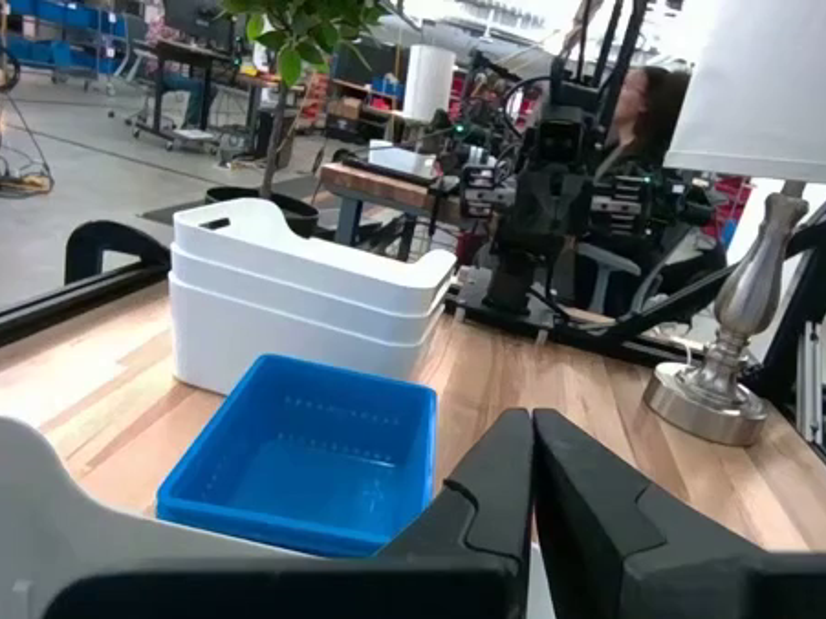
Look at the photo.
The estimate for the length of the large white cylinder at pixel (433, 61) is 25.9 centimeters.
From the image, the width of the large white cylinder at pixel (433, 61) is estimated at 16.4 centimeters.
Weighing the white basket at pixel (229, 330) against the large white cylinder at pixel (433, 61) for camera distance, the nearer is the white basket.
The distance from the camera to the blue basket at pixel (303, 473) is 39.6 centimeters.
